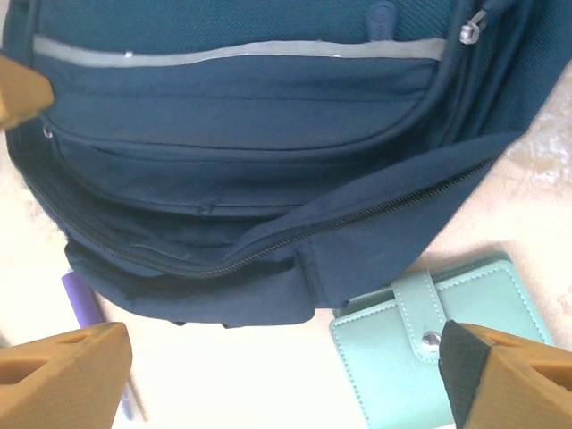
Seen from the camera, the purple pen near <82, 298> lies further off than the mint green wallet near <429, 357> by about 8.1 cm.
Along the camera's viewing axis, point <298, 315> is 18.8 cm out.
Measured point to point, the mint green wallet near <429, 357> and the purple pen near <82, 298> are 24.8 cm apart.
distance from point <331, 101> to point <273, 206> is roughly 5.9 cm
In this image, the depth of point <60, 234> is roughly 29.1 cm.
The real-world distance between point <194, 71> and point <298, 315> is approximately 14.1 cm.
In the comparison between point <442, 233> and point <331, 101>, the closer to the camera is point <331, 101>.
